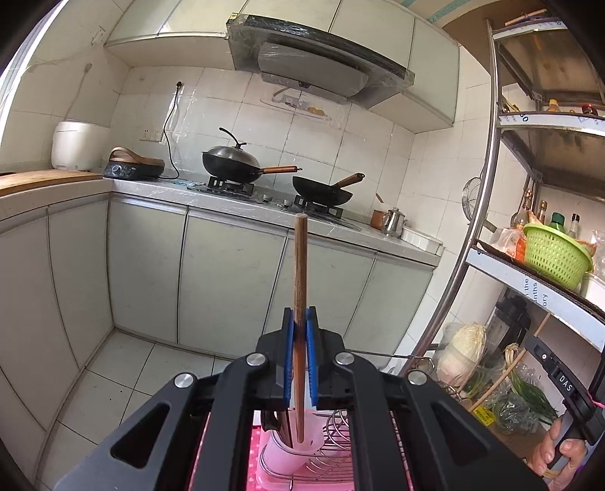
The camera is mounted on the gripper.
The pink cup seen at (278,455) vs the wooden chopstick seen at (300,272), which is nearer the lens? wooden chopstick
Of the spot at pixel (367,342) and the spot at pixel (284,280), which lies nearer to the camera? spot at pixel (284,280)
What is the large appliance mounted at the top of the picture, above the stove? It is a range hood.
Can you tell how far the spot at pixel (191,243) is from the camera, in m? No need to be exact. 0.83
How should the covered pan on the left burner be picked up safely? Hold it by its long side handle, keep it level so the lid doesn't slide off, and treat it as possibly hot.
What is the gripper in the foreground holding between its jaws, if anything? It is holding a long, thin wooden stick upright.
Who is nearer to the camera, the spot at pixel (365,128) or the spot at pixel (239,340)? spot at pixel (239,340)
